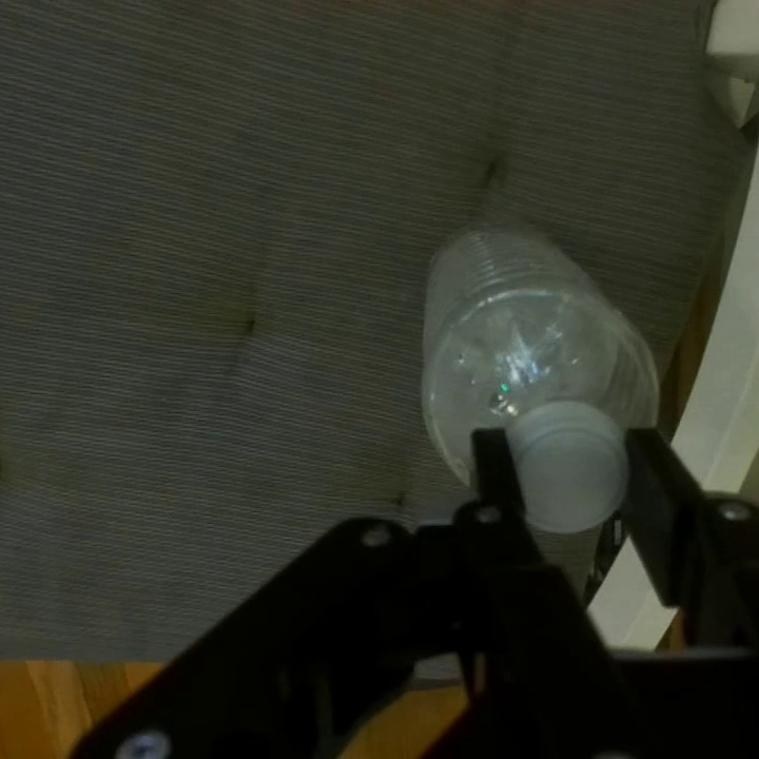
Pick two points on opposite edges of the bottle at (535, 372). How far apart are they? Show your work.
Real span ≈ 5.6 cm
Endpoints: (443, 456), (611, 305)
Apparent span = √((611 - 443)² + (456 - 305)²) = 226 px
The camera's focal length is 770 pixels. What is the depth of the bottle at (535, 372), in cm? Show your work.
Distance from the camera = focal length · real span / apparent span = 770 · 5.6 / 226 = 19.1 cm
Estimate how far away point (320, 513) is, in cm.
39.4
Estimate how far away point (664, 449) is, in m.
0.15
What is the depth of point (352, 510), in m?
0.40
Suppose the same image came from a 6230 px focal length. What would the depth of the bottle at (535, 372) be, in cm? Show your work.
Distance from the camera = focal length · real span / apparent span = 6230 · 5.6 / 226 = 154.4 cm
